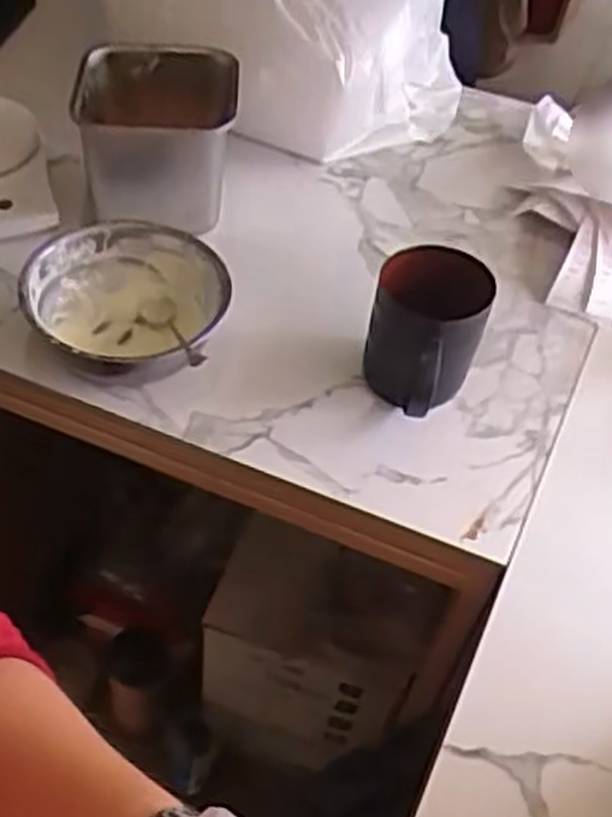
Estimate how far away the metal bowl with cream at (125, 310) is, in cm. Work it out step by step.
Opposite edges: (17, 300), (232, 300)
Physical size: about 17.3 cm
Apparent size = 232 - 17 = 215 px
Focal length: about 900 px
Distance = focal length * physical size / apparent size = 900 * 17.3 / 215 = 72.4 cm
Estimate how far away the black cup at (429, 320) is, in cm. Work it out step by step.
Opposite edges: (457, 249), (403, 413)
Physical size: about 13.2 cm
Apparent size = sqrt((457 - 403)^2 + (413 - 249)^2) = 173 px
Distance = focal length * physical size / apparent size = 900 * 13.2 / 173 = 68.7 cm
